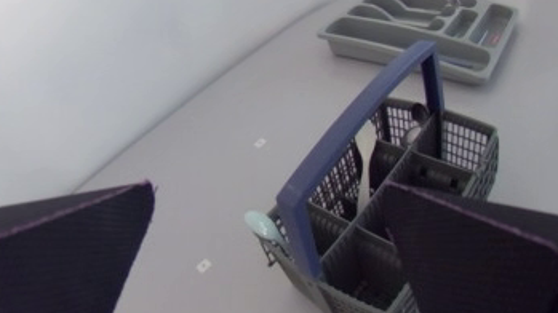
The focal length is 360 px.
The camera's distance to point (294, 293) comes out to 39.7 centimeters.
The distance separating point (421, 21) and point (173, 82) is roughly 57.2 centimeters.
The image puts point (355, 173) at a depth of 38.7 centimeters.
